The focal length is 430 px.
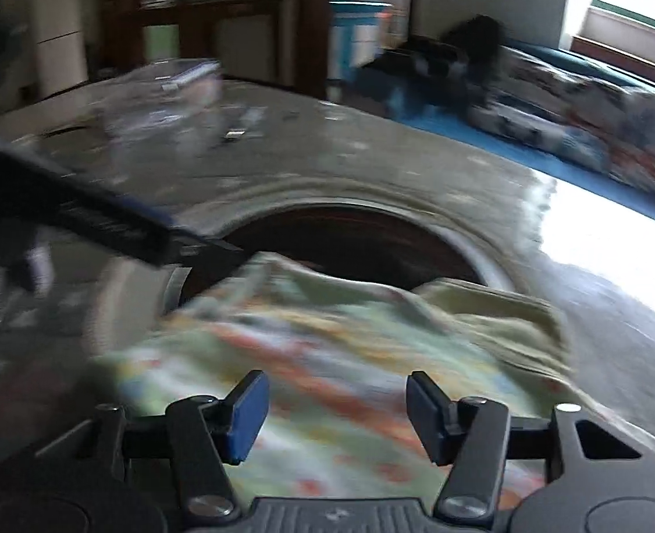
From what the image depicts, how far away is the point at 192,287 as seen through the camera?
302 mm

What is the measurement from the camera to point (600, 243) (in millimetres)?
362

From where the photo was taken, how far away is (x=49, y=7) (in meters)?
2.95

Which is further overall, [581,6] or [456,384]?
[581,6]

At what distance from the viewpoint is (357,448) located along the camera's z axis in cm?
18.4

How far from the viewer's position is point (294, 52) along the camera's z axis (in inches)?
101.16

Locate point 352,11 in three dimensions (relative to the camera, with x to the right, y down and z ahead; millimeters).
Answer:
(180, -1958, 2906)

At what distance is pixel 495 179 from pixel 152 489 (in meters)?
0.44

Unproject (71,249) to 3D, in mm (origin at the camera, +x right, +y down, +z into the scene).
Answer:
(-221, -16, 326)

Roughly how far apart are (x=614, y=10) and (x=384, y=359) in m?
2.73

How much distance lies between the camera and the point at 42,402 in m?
0.20

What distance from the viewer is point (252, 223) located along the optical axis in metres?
0.37

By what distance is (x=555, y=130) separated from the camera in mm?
1436

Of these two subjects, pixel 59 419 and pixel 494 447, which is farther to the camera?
pixel 59 419

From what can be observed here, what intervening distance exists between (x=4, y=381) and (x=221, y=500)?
0.816 ft

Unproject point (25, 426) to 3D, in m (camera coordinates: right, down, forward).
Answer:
(-0.173, 0.090, 0.190)

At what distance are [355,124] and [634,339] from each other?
1.462ft

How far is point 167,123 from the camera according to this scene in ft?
1.84

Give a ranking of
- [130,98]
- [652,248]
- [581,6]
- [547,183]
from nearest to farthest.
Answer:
[652,248], [547,183], [130,98], [581,6]

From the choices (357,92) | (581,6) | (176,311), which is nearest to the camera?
(176,311)

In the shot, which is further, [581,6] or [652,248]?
[581,6]

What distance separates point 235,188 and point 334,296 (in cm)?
20.0

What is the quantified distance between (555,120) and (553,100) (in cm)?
8.8
